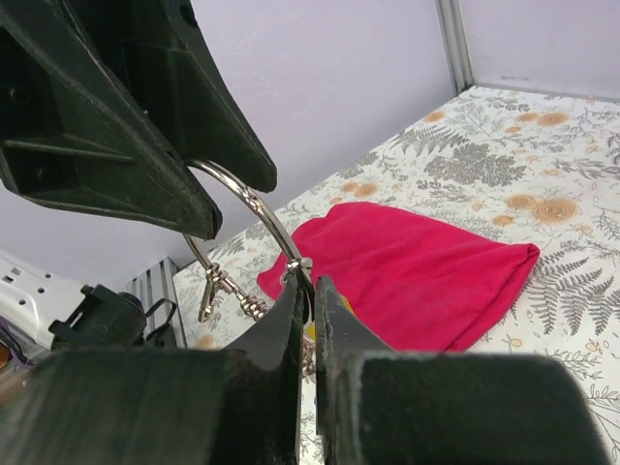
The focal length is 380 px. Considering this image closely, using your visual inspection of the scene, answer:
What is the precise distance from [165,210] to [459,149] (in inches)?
22.71

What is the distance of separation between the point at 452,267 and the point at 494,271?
4.4cm

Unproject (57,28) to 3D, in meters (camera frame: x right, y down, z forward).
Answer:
(-0.078, -0.064, 0.115)

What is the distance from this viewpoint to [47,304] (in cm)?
37.6

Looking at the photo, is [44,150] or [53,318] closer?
[44,150]

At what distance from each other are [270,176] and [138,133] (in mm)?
54

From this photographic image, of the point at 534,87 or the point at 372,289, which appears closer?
the point at 372,289

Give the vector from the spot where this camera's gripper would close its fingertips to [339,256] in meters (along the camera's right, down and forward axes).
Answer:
(0.035, 0.007, 0.344)

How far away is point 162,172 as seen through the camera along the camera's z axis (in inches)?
4.90

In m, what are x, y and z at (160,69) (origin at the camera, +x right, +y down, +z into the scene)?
(-0.064, -0.070, 0.156)

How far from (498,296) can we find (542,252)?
8.3cm

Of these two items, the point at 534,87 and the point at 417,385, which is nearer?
the point at 417,385

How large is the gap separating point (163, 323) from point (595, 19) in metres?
0.769

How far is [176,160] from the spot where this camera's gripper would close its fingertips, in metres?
0.067

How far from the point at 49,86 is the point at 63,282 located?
1.101 ft

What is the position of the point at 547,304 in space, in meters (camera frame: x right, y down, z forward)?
(0.221, 0.064, 0.354)

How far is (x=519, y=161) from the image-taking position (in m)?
0.531

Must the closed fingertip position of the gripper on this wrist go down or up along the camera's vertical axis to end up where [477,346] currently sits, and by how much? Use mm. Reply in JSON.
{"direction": "down", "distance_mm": 84}

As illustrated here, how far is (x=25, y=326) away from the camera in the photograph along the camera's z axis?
36.8 cm

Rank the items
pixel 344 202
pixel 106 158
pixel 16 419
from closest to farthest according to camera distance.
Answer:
pixel 16 419
pixel 106 158
pixel 344 202

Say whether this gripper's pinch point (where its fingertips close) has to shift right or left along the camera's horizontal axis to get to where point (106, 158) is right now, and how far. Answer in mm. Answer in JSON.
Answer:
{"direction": "left", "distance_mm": 71}

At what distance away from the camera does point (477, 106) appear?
701 mm

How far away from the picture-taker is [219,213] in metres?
0.133

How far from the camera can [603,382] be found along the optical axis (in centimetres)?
28.9

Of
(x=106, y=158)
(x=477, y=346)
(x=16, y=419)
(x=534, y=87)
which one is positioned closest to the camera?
(x=16, y=419)

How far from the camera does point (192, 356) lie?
0.034 metres

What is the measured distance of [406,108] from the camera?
0.808m
